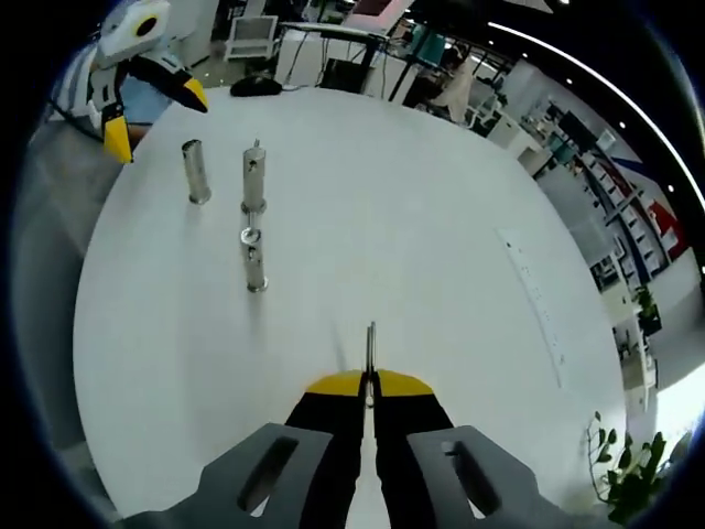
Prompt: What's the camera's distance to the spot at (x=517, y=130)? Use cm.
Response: 221.8 cm

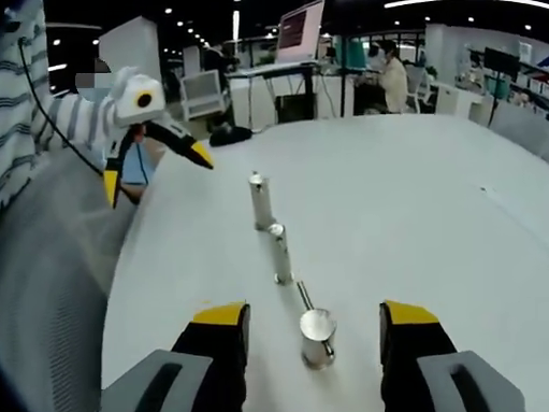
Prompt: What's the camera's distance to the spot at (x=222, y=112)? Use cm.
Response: 256.6 cm

